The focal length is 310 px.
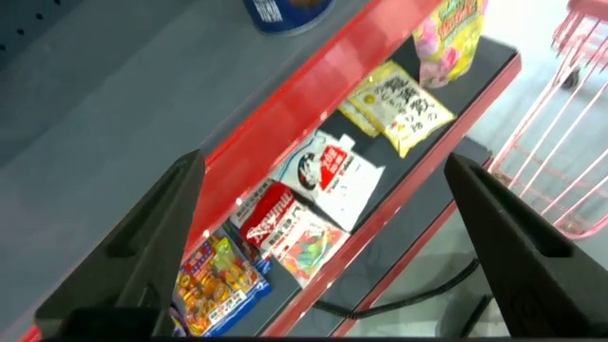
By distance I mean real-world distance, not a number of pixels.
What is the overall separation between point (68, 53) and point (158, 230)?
331mm

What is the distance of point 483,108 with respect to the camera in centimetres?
64.6

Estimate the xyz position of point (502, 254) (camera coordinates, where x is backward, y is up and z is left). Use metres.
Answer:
(-0.089, -0.022, -0.057)

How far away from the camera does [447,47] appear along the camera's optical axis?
57.4cm

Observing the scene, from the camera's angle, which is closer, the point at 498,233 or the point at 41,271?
the point at 498,233

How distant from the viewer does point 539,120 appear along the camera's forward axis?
0.987m

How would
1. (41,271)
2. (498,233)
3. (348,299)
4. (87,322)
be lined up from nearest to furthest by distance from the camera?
(87,322)
(498,233)
(41,271)
(348,299)

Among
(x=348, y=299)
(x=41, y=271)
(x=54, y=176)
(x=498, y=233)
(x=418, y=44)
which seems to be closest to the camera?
(x=498, y=233)

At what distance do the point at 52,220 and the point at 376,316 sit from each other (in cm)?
92.0

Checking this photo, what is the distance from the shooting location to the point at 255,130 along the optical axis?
0.203 metres

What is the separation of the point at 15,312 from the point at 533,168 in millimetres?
1161

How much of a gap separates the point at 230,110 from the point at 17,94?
0.266 metres

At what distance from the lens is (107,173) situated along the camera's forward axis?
219 mm

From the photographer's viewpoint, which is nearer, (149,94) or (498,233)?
(498,233)

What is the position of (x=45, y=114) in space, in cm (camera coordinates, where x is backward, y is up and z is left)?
(-28.0, 5.8, 23.4)

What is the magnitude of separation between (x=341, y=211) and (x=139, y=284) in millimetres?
521

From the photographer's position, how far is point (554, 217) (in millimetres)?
885

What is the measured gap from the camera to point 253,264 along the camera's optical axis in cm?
58.6

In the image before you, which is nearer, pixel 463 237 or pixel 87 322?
pixel 87 322

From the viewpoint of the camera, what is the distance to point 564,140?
3.111 ft

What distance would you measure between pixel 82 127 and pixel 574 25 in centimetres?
64.8

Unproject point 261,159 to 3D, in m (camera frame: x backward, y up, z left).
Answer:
(-0.213, 0.013, 0.028)

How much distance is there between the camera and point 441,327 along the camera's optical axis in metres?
0.901
